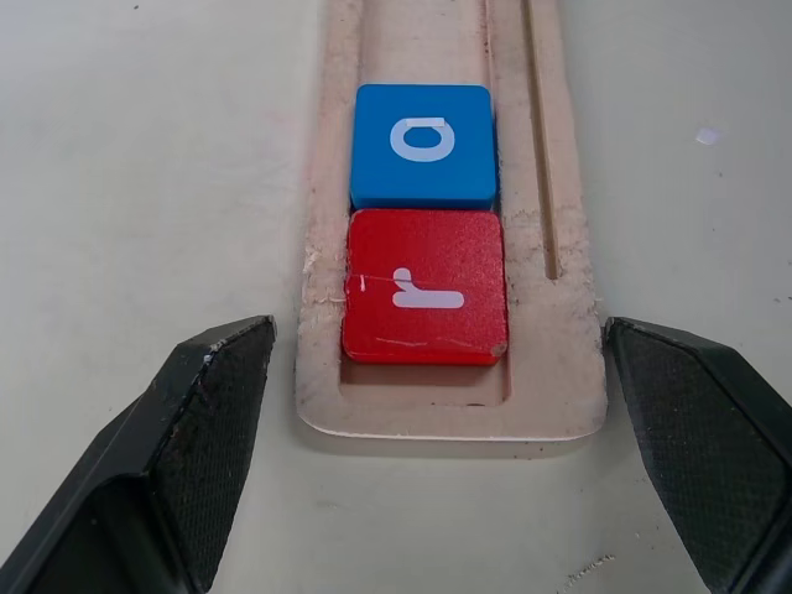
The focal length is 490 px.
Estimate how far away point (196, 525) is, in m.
0.07
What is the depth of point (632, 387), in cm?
9.2
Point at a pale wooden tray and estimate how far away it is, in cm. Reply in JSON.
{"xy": [542, 395], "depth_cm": 9.4}
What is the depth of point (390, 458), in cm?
9.3
